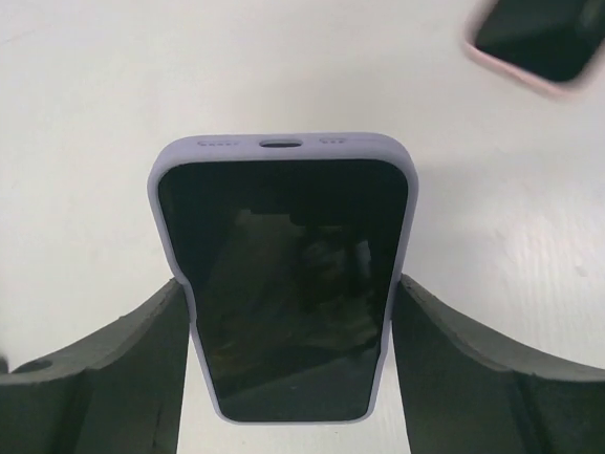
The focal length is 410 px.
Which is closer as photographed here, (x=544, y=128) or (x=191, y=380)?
(x=544, y=128)

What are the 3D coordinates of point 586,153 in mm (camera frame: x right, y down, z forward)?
(163, -42, 236)

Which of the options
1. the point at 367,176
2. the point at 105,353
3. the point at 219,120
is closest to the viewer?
the point at 105,353

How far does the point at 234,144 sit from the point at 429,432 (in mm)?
92

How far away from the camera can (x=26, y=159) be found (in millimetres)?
385

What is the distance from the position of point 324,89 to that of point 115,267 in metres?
0.227

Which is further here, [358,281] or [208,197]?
[358,281]

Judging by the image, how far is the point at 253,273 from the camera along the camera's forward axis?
0.445ft

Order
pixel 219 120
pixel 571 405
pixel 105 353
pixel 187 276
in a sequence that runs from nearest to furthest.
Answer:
pixel 571 405 < pixel 105 353 < pixel 187 276 < pixel 219 120

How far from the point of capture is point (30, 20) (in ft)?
1.269

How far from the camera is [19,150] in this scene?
389 millimetres

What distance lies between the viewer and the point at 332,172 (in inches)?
4.37

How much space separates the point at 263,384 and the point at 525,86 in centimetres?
22.6

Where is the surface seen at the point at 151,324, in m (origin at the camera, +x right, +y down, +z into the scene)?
(-0.037, 0.024, 0.100)

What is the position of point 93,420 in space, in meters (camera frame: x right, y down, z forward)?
(-0.038, 0.035, 0.072)

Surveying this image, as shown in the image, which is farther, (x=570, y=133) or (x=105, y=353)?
(x=570, y=133)

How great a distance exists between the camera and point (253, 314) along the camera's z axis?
0.484 feet

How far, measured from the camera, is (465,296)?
25.5 cm

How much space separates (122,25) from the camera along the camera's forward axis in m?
0.350

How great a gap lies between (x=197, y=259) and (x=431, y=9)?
234 mm

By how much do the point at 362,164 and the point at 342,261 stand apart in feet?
0.118

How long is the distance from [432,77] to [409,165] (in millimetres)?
180

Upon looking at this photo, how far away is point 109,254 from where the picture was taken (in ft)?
1.148
